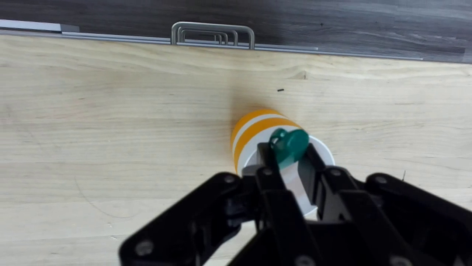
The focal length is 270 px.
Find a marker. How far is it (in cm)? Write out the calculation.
Position in the image: (294, 142)
Edges: (274, 151), (308, 137)
Apparent size = √((308 - 274)² + (151 - 137)²) = 37 px
Physical size ≈ 2.1 cm
Depth = focal length × physical size / apparent size = 270 × 2.1 / 37 = 15.3 cm
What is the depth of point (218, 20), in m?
1.052
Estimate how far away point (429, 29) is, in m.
1.206
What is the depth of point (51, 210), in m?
0.262
